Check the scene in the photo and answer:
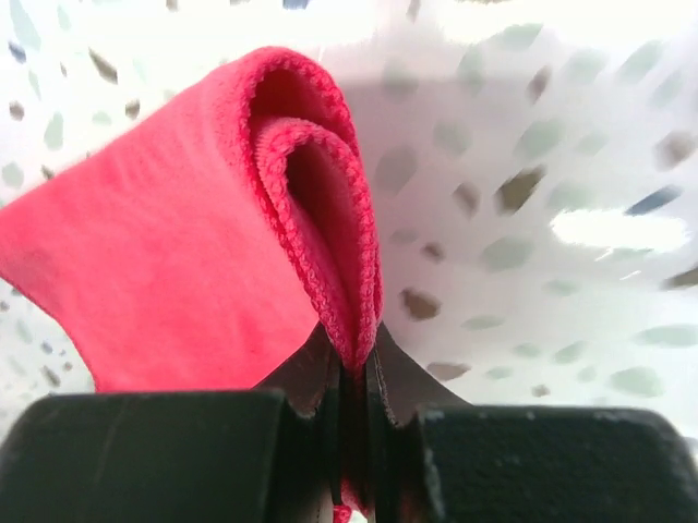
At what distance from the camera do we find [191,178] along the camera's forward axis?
0.186 m

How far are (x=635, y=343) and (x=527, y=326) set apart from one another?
0.044m

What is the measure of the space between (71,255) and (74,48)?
109 millimetres

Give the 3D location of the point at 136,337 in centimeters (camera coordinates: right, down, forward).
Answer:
(-13.4, 4.2, 25.9)

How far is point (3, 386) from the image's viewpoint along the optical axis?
0.363 meters

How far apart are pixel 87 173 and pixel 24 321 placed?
174 mm

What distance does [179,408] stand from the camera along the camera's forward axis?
3.3cm

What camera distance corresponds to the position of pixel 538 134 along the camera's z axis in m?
0.159

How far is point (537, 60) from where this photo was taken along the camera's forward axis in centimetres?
14.9

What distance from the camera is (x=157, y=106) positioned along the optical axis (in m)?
0.203

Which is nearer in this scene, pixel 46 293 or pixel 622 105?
pixel 622 105

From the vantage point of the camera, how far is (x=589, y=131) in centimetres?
15.3

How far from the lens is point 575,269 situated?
0.175 m

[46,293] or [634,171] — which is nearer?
[634,171]

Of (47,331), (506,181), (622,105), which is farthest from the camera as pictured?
(47,331)

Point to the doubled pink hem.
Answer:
(326, 251)

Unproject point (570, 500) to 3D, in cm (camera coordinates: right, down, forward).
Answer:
(1.4, 1.6, 2.9)

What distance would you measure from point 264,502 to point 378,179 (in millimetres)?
162
